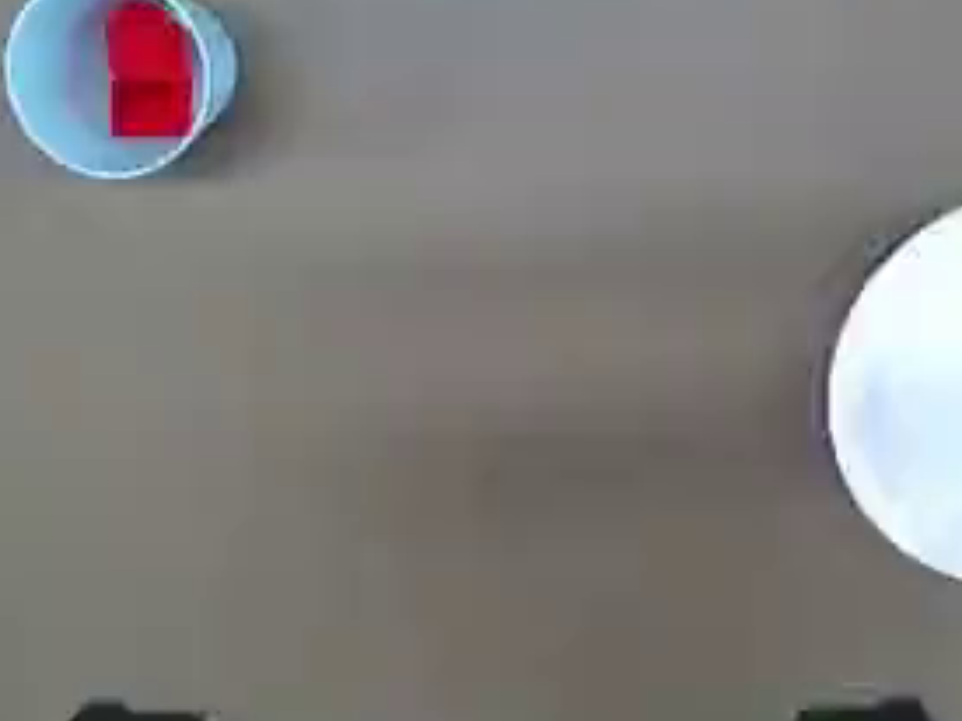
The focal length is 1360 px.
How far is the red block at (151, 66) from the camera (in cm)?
56.3
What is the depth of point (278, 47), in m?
0.578
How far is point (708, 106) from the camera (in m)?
0.587
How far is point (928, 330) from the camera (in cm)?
60.2
